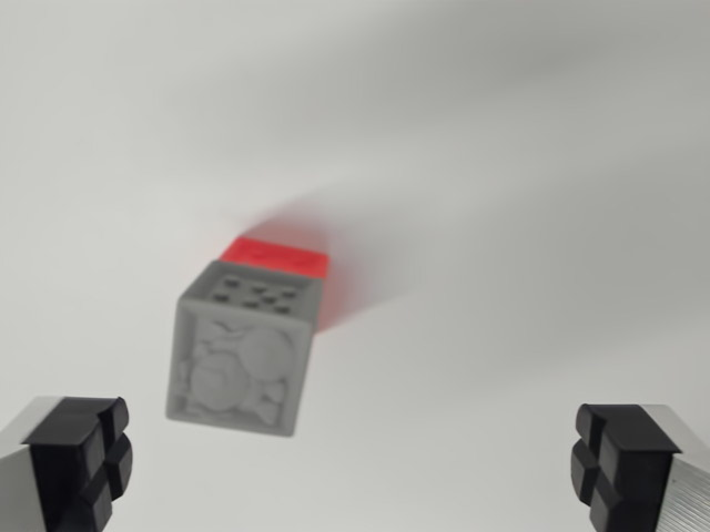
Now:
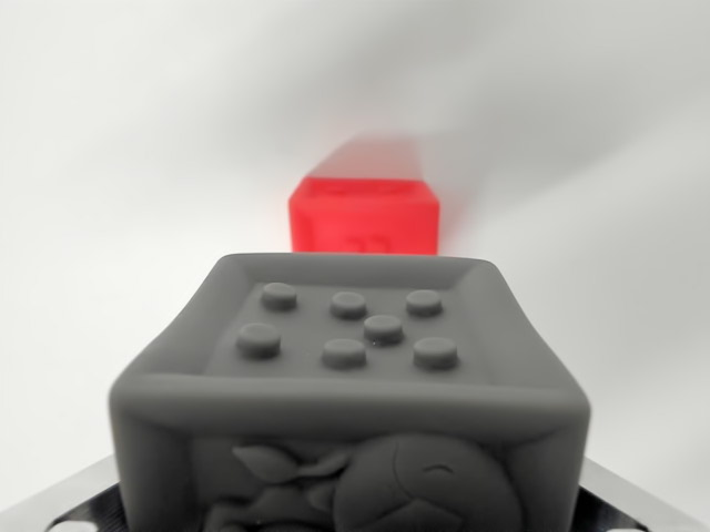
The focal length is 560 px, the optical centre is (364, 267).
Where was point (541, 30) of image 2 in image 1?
[428, 163]
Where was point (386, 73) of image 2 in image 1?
[310, 172]
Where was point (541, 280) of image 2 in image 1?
[407, 342]
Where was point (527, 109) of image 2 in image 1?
[411, 216]
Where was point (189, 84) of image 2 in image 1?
[159, 153]
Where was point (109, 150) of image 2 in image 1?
[89, 189]
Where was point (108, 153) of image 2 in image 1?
[87, 191]
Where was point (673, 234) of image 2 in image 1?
[507, 324]
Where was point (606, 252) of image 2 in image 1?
[457, 329]
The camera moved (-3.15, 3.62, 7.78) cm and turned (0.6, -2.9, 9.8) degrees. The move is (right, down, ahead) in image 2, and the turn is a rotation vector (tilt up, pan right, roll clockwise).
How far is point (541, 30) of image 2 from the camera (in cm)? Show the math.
Match in image 1: (428, 163)
Lens distortion: small
Without the rotation = (428, 163) rotated by (-0.6, 2.9, -9.8) degrees = (438, 157)
Shift in y = 157 - 30 = 127 px
Pixels from centre = 157 - 267 = -110 px
Depth = (focal length * move down - pixels from centre * move ahead) / shift = (560 * 3.62 - (-110) * 7.78) / 127 = (2027.2 - (-855.8)) / 127 = 2883 / 127 = 22.7 cm
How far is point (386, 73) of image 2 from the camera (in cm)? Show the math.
Match in image 1: (310, 172)
Lens distortion: small
Without the rotation = (310, 172) rotated by (-0.6, 2.9, -9.8) degrees = (324, 186)
Shift in y = 186 - 73 = 113 px
Pixels from centre = 186 - 267 = -81 px
Depth = (focal length * move down - pixels from centre * move ahead) / shift = (560 * 3.62 - (-81) * 7.78) / 113 = (2027.2 - (-630.18)) / 113 = 2657.38 / 113 = 23.5 cm
